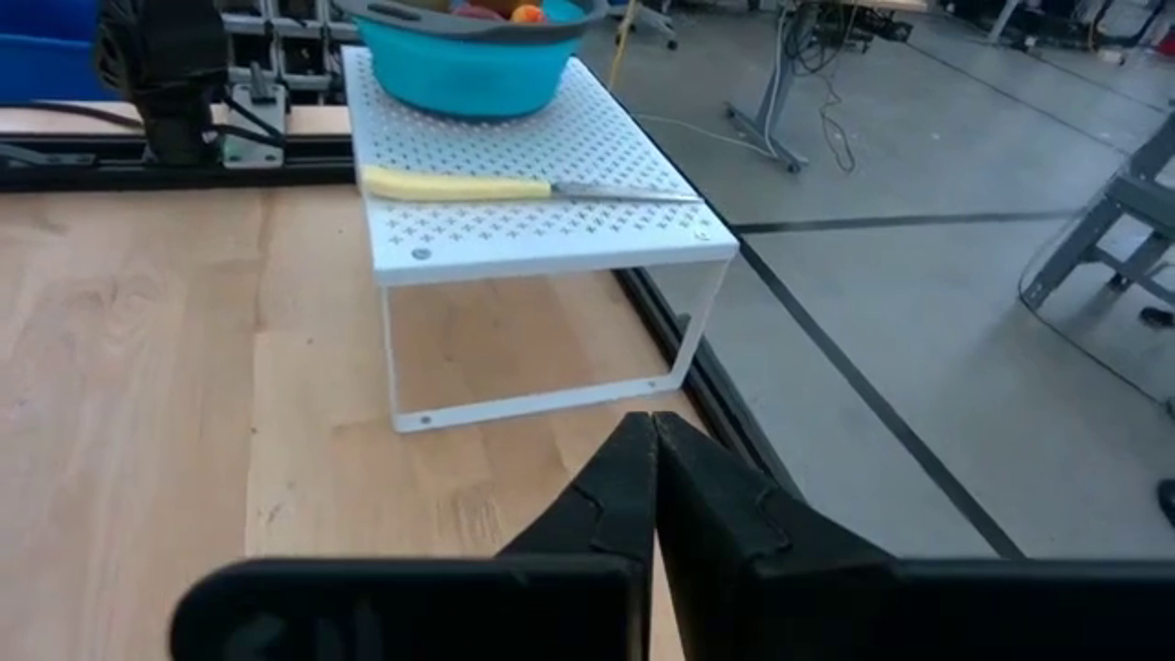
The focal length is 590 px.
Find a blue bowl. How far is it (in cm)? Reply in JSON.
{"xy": [467, 67], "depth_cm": 37.8}
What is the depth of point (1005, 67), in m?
5.178
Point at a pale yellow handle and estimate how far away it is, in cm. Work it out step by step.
Position in the image: (410, 186)
Edge pixels: (363, 181), (548, 196)
Apparent size = √((548 - 363)² + (196 - 181)²) = 186 px
Physical size ≈ 10.9 cm
Distance from the camera = focal length × physical size / apparent size = 590 × 10.9 / 186 = 34.6 cm
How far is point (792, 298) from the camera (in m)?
2.118
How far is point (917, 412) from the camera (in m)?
1.783
